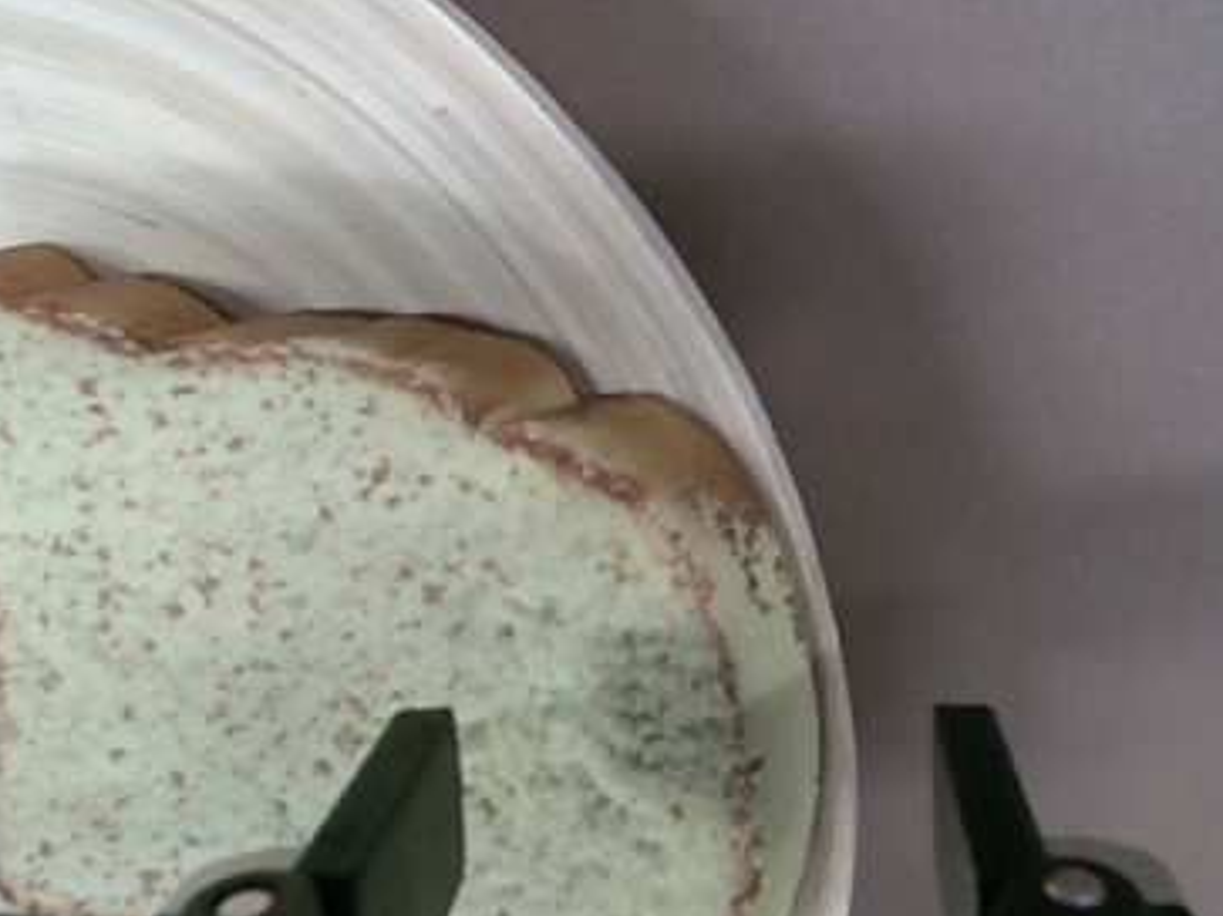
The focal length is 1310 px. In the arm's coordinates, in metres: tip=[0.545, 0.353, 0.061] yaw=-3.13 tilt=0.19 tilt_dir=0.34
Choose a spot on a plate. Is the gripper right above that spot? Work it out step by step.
Plate: pixel (5, 15)
Where the gripper would land: (707, 735)
Gap right in the image ≈ -0.110 m
Gap up in the image ≈ 0.096 m
Image right, in the arm's axes = (cos(yaw), sin(yaw)) = (cos(-3.13), sin(-3.13)) = (-1.000, -0.012)
Image up, in the arm's axes = (-sin(yaw), cos(yaw)) = (0.012, -1.000)
Move = gap right × image right + gap up × image up = -0.110 × (-1.000, -0.012) + 0.096 × (0.012, -1.000) = (0.111, -0.095) m
Target = tip + move = (0.545, 0.353) + (0.111, -0.095) = (0.656, 0.258) m
Length of the move = √(0.111² + (-0.095)²) = 0.146 m
Lined up (within 0.02 m)? 0.146 ≥ 0.02, so no
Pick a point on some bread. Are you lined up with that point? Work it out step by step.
Bread: pixel (267, 537)
Where the gripper would land: (707, 735)
Gap right in the image ≈ -0.066 m
Gap up in the image ≈ 0.021 m
Image right, in the arm's axes = (cos(yaw), sin(yaw)) = (cos(-3.13), sin(-3.13)) = (-1.000, -0.012)
Image up, in the arm's axes = (-sin(yaw), cos(yaw)) = (0.012, -1.000)
Move = gap right × image right + gap up × image up = -0.066 × (-1.000, -0.012) + 0.021 × (0.012, -1.000) = (0.066, -0.020) m
Target = tip + move = (0.545, 0.353) + (0.066, -0.020) = (0.611, 0.333) m
Length of the move = √(0.066² + (-0.020)²) = 0.069 m
Lined up (within 0.02 m)? 0.069 ≥ 0.02, so no
